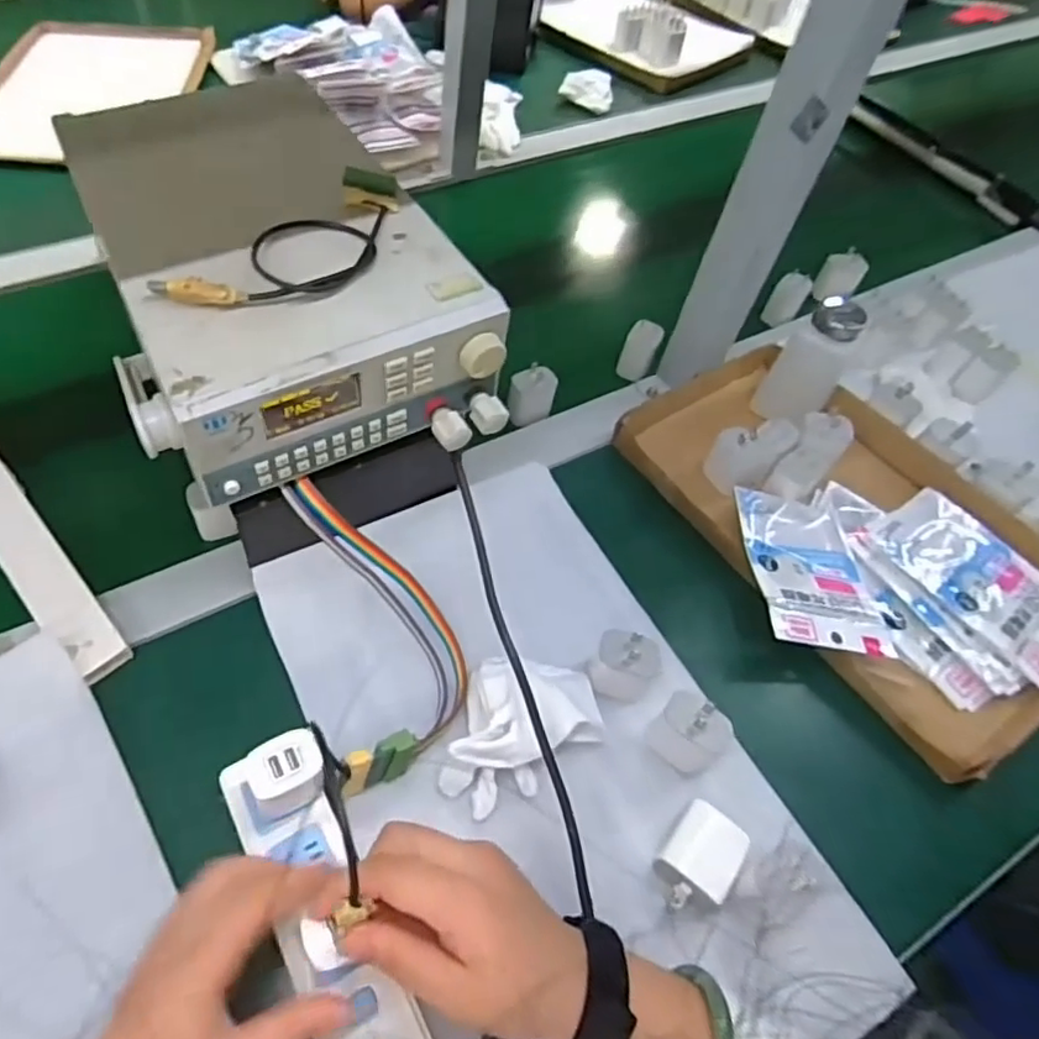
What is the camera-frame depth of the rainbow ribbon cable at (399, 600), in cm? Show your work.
Edge pixels: (305, 476), (448, 727)
True span across the line of sight ~ 20.3 cm
Apparent span = sqrt((448 - 305)**2 + (727 - 476)**2) = 289 px
Focal length ~ 710 px
Distance from the camera = focal length * true span / apparent span = 710 * 20.3 / 289 = 49.9 cm
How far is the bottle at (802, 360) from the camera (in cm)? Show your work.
Edge pixels: (849, 298), (777, 419)
True span across the line of sight ~ 12.5 cm
Apparent span = sqrt((849 - 777)**2 + (419 - 298)**2) = 141 px
Distance from the camera = focal length * true span / apparent span = 710 * 12.5 / 141 = 62.9 cm
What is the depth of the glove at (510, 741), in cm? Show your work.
Edge pixels: (450, 741), (598, 741)
True span across the line of sight ~ 9.8 cm
Apparent span = 598 - 450 = 148 px
Distance from the camera = focal length * true span / apparent span = 710 * 9.8 / 148 = 47.0 cm
